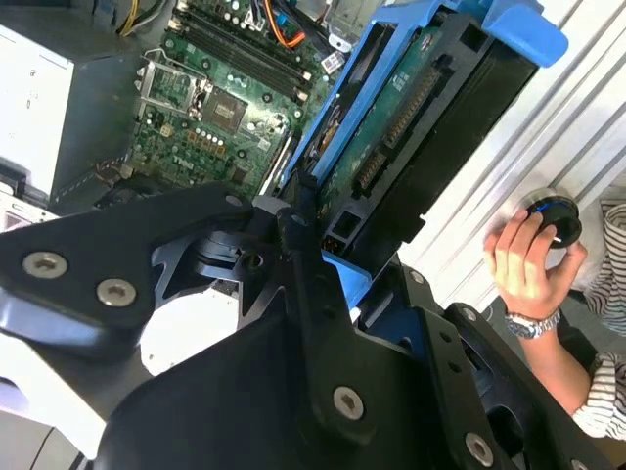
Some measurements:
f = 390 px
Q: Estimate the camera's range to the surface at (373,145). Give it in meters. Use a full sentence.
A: The surface at (373,145) appears at a camera distance of 0.119 metres.
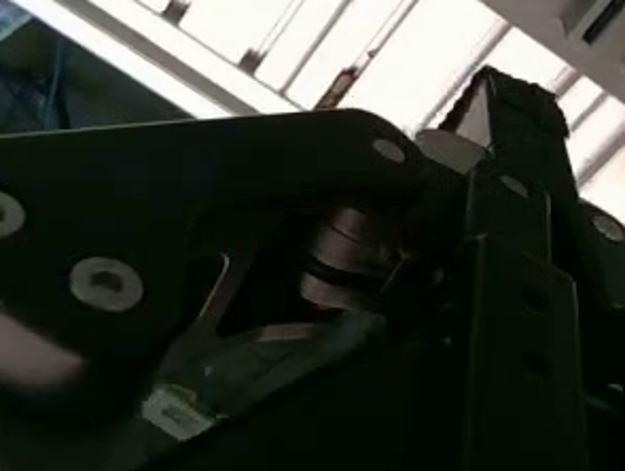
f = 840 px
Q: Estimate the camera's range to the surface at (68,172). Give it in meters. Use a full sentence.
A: The surface at (68,172) appears at a camera distance of 0.091 metres.
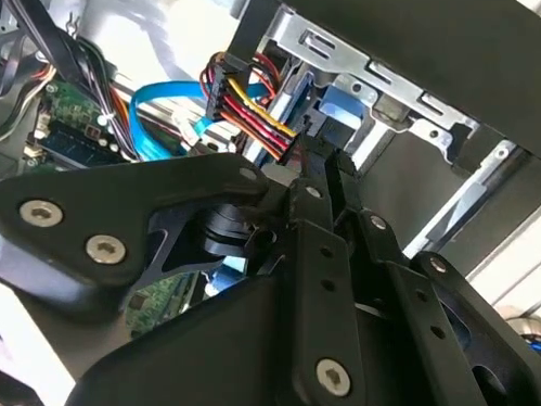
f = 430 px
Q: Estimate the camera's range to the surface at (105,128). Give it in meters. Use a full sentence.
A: The surface at (105,128) appears at a camera distance of 0.335 metres.
